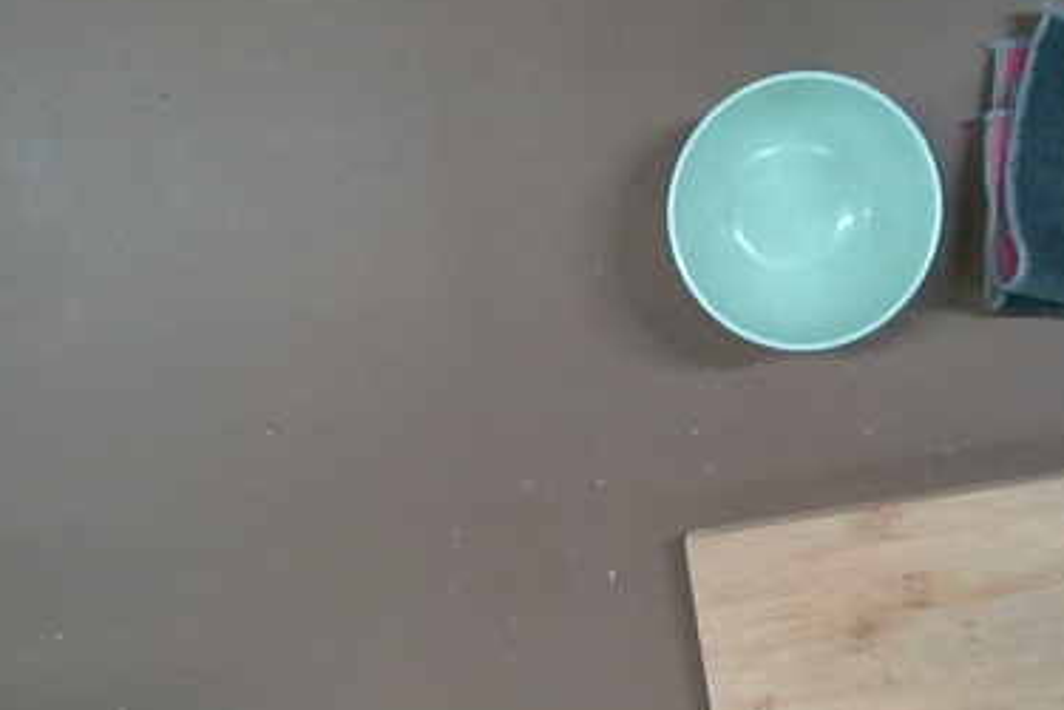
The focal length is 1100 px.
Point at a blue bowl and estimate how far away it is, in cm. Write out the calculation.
Position in the image: (807, 186)
Edge pixels: (804, 72), (804, 350)
Apparent span = 350 - 72 = 278 px
Real span ≈ 12.1 cm
Distance from the camera = focal length * real span / apparent span = 1100 * 12.1 / 278 = 47.9 cm
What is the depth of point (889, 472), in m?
0.550
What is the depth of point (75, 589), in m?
0.566
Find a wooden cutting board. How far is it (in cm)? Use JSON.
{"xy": [937, 660], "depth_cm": 54.9}
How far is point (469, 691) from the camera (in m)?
0.571
